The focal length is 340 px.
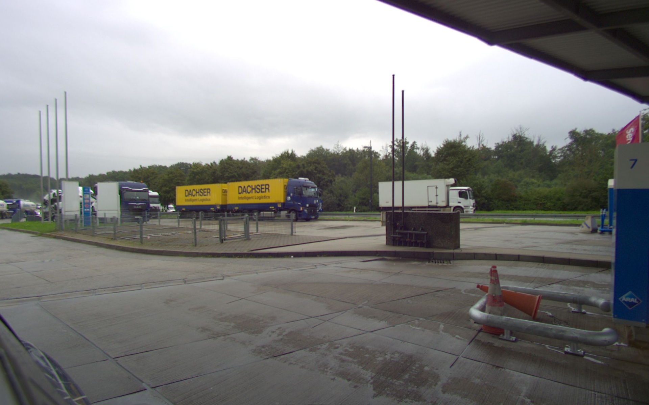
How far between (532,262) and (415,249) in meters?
2.86

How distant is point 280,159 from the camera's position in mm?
54660

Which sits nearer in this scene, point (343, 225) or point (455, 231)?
point (455, 231)

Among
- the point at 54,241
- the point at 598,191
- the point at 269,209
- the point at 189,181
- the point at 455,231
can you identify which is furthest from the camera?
the point at 189,181

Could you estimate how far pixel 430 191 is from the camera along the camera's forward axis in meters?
36.1

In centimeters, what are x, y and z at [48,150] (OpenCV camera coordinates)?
(-2280, -419, 2840)

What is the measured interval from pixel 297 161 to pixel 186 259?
1872 inches

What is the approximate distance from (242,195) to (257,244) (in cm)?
2385

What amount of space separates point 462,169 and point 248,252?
1503 inches

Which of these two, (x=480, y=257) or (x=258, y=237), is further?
(x=258, y=237)

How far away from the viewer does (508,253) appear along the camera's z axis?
8.61m

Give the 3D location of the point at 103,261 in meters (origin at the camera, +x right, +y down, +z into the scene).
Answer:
(-6.15, 1.66, 9.60)

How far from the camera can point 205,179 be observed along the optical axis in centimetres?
6225

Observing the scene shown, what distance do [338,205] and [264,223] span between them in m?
40.9

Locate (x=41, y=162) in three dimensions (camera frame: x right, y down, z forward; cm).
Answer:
(-2475, -337, 3002)

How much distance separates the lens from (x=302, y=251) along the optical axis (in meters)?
9.72

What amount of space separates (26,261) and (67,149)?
19364 millimetres

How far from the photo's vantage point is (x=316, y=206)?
31.9 metres

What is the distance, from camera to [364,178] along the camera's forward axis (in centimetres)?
4784

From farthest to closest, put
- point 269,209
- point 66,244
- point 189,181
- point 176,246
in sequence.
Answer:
point 189,181 > point 269,209 > point 66,244 > point 176,246

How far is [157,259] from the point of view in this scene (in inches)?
386

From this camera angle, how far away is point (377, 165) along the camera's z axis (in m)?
49.2

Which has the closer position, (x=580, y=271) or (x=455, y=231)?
(x=580, y=271)
